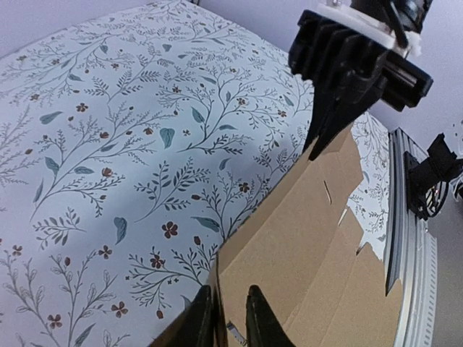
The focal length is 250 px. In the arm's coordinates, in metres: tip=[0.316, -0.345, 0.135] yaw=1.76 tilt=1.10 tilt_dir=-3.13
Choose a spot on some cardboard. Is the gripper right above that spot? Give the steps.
Cardboard: at (322, 285)
Going straight down, the gripper lands at: (181, 310)
Offset right in the image ≈ 0.142 m
Offset up in the image ≈ 0.025 m
Image right, in the arm's axes = (cos(yaw), sin(yaw)) = (cos(1.76), sin(1.76)) = (-0.188, 0.982)
Image up, in the arm's axes = (-sin(yaw), cos(yaw)) = (-0.982, -0.188)
Move = offset right * image right + offset up * image up = 0.142 * (-0.188, 0.982) + 0.025 * (-0.982, -0.188) = (-0.051, 0.135) m
Target = tip + move = (0.316, -0.345) + (-0.051, 0.135) = (0.265, -0.210) m
Distance to move = sqrt((-0.051)^2 + 0.135^2) = 0.144 m
Lined up (within 0.02 m)? 0.144 >= 0.02, so no
